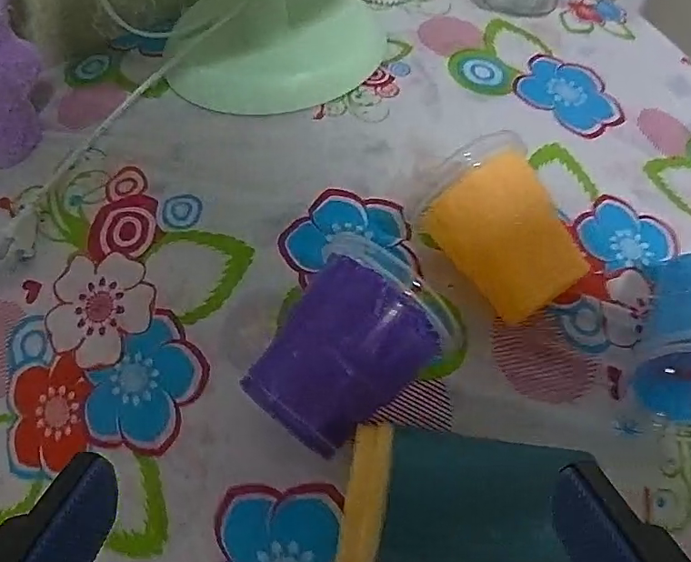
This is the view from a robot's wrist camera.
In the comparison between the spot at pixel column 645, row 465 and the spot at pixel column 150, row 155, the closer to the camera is the spot at pixel column 645, row 465.
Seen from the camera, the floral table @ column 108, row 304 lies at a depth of 30 cm.
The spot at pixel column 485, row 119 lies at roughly 37 cm from the camera.
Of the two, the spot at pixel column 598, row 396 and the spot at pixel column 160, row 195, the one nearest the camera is the spot at pixel column 598, row 396.
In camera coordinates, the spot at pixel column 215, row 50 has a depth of 38 cm.
